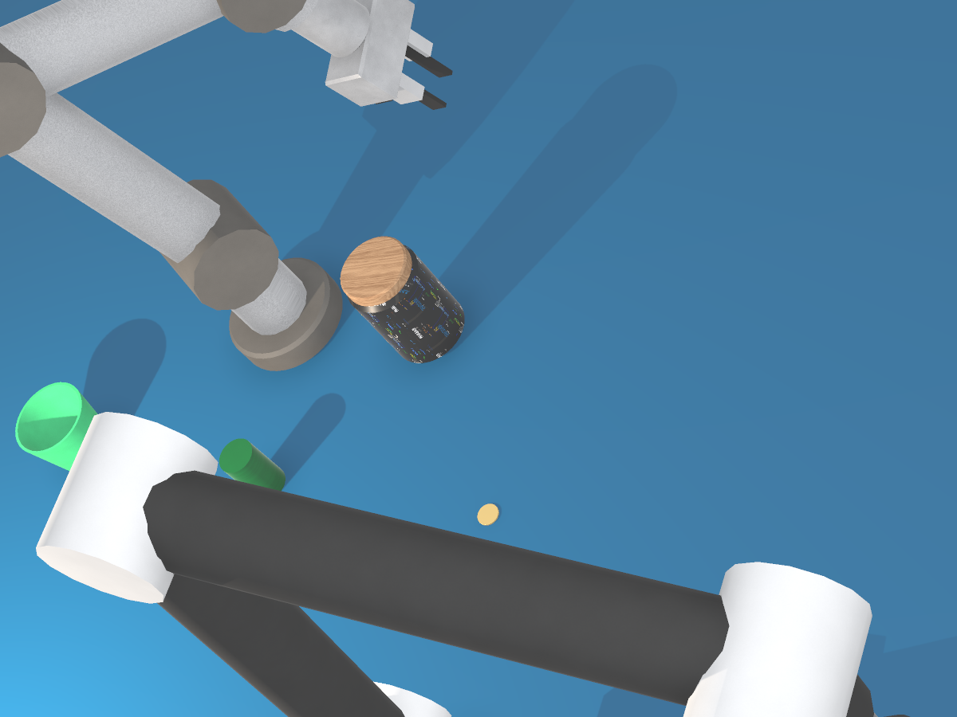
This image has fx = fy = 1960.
**Question:** does the camera sit more than 3 ft from the cup at pixel [54, 424]
**Answer:** yes

**Question:** Where along the depth axis is the spot at [677, 468], counting from the camera?
**Answer:** 5.9 ft

**Question:** The coin at pixel [488, 514] is how far from the jar at pixel [402, 299]?
**Answer:** 0.7 ft

**Question:** Camera distance of the spot at [915, 132]?
**Answer:** 6.1 ft

**Question:** I'd like the distance from the camera to the cylinder at pixel [250, 465].
**Answer:** 6.4 ft

**Question:** dist the cylinder at pixel [250, 465] to the cup at pixel [54, 424]?
**Answer:** 1.0 ft

